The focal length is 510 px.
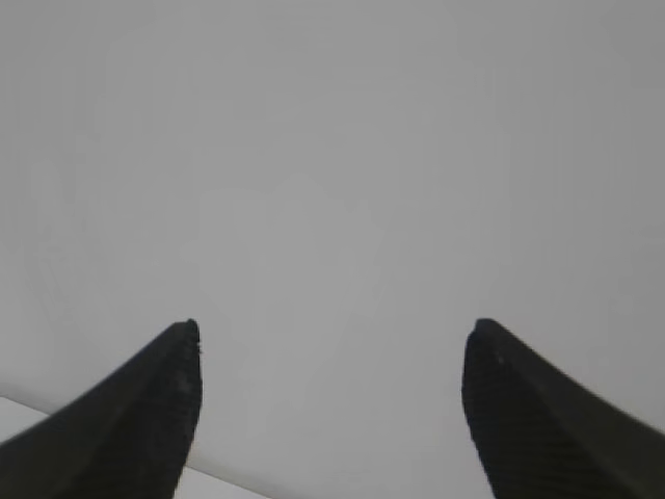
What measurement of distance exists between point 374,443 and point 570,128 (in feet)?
1.165

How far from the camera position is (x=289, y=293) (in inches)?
19.19

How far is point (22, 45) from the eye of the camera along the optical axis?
460mm

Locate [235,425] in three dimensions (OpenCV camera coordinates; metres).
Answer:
(-0.109, 0.213, 0.560)

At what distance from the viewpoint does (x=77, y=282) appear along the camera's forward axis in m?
0.537

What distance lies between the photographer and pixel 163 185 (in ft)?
1.562

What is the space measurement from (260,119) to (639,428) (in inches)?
15.73

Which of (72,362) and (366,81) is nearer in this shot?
(366,81)

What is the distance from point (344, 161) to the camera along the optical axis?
1.426 ft

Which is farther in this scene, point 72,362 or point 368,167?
point 72,362

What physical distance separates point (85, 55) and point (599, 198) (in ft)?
1.467

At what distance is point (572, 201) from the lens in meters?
0.407

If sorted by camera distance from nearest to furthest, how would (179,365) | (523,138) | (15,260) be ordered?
(179,365)
(523,138)
(15,260)

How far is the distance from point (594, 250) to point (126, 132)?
1.367 feet

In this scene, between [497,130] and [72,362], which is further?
[72,362]

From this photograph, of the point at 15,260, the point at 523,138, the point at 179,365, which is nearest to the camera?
the point at 179,365

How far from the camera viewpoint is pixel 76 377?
23.08 inches

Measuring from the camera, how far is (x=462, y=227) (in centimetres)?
43.1

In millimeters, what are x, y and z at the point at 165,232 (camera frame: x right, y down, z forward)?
(-163, 1, 493)

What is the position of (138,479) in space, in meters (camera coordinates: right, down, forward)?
(-0.032, 0.040, 0.083)

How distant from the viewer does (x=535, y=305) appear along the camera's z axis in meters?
0.439

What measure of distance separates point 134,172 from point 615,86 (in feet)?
1.344

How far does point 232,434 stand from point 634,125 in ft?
1.601
